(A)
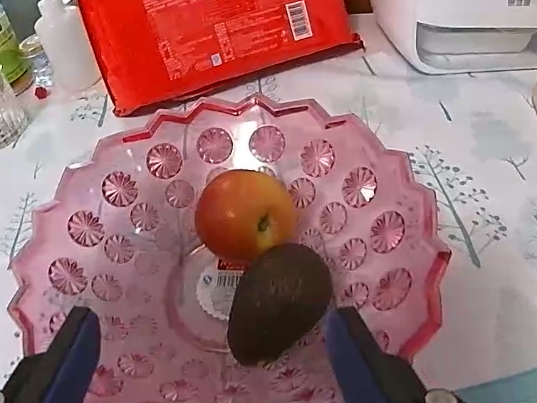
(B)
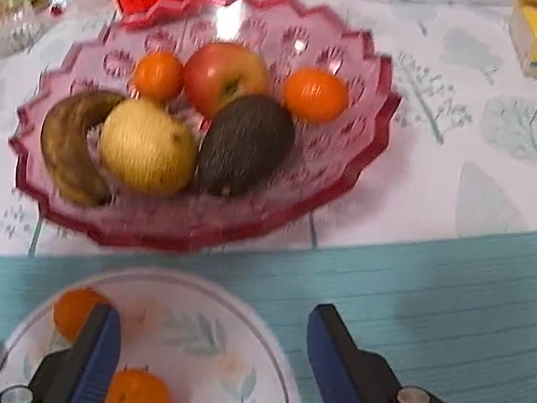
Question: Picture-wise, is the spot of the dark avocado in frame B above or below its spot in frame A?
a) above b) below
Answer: a

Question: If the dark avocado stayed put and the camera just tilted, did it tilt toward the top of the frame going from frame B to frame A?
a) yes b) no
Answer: a

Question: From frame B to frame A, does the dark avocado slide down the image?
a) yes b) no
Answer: a

